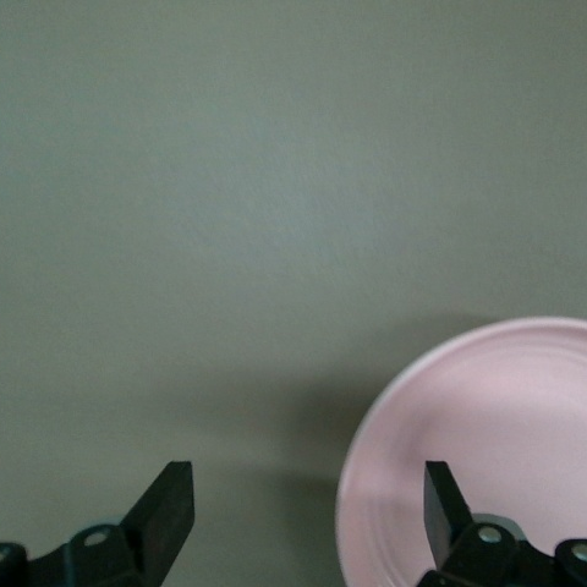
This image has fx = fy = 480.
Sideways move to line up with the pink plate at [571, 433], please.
Roughly 13.4 centimeters to the right.
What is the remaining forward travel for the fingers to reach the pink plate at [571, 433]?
It's 8.4 centimeters.
